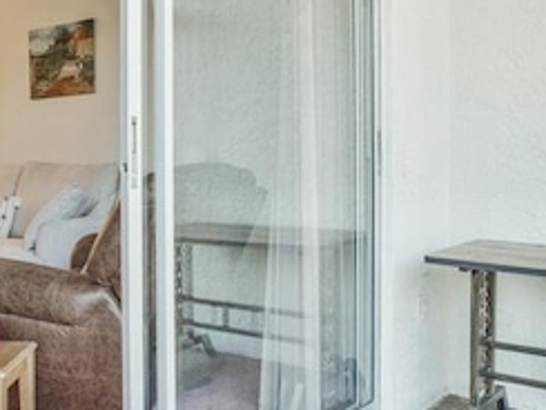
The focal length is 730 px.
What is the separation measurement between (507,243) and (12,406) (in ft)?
6.79

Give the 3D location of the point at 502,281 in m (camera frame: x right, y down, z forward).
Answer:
(0.96, 0.32, 3.11)

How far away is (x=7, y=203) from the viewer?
15.7 feet

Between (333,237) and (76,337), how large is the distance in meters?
1.00

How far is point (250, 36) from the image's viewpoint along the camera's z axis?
2.28 metres

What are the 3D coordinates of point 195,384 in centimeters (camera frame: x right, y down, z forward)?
(-22, 50, 205)

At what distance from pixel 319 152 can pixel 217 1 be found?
2.28ft

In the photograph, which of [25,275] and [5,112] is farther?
[5,112]

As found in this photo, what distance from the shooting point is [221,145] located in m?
2.16

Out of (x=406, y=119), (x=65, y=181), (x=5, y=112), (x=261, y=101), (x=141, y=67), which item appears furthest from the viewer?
(x=5, y=112)

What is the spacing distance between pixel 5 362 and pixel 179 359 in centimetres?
69

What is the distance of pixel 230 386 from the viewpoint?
2.21 meters

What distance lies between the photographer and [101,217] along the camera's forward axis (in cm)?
399

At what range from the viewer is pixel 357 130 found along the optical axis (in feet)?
9.02

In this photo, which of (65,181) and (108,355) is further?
(65,181)

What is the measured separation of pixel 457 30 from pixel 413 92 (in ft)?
1.59

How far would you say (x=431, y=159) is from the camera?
308 cm

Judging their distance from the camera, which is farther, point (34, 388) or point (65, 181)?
point (65, 181)

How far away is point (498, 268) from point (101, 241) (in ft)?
4.64

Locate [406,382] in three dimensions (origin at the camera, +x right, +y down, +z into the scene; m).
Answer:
(0.53, 0.70, 2.95)

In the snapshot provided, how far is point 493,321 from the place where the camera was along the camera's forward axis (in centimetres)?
303

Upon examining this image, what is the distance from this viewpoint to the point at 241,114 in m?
2.25

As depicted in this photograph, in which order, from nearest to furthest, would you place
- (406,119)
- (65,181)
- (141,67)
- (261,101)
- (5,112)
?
(141,67) → (261,101) → (406,119) → (65,181) → (5,112)
